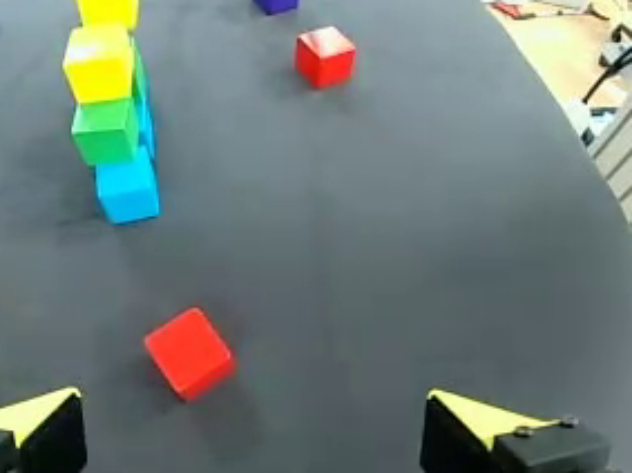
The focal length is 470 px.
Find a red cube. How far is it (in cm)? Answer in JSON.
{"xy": [188, 349], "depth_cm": 20.5}
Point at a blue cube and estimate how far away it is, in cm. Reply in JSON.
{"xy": [128, 192], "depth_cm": 24.8}
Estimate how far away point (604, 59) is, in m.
1.490
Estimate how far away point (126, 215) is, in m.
0.264
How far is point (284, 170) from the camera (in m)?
0.289
